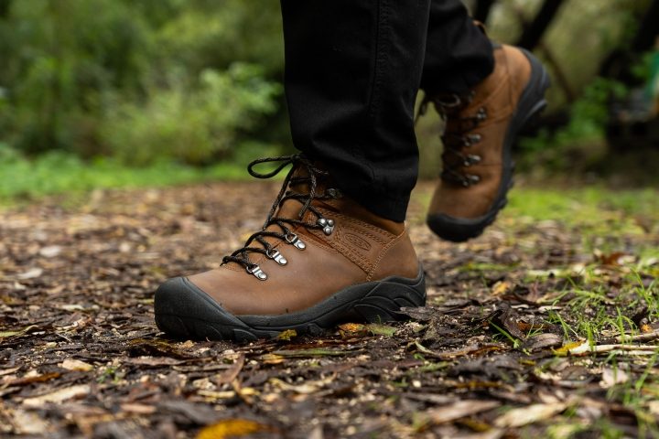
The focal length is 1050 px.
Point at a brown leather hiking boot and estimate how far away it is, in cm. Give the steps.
Position in the image: (299, 269)
Endpoints: (156, 313), (407, 236)
Size in the image = √((407 − 156)² + (313 − 236)²) = 263 px
Real size ≈ 29.3 cm
Distance from the camera = focal length × real size / size in the image = 1050 × 29.3 / 263 = 117.0 cm
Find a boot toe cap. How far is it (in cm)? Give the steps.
Position in the image: (193, 313)
Endpoints: (155, 295), (254, 337)
Size in the image = √((254 − 155)² + (337 − 295)²) = 108 px
Real size ≈ 11.5 cm
Distance from the camera = focal length × real size / size in the image = 1050 × 11.5 / 108 = 111.8 cm
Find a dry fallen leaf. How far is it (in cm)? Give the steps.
Position in the image: (529, 414)
Endpoints: (494, 423), (567, 405)
Size in the image = √((567 − 494)² + (423 − 405)²) = 75 px
Real size ≈ 6.3 cm
Distance from the camera = focal length × real size / size in the image = 1050 × 6.3 / 75 = 88.2 cm
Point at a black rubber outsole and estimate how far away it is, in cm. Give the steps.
Position in the image: (313, 320)
Endpoints: (156, 318), (425, 300)
Size in the image = √((425 − 156)² + (318 − 300)²) = 270 px
Real size ≈ 29.1 cm
Distance from the camera = focal length × real size / size in the image = 1050 × 29.1 / 270 = 113.2 cm
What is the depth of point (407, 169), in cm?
118.1
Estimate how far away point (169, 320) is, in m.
1.11
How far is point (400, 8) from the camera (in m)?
1.12
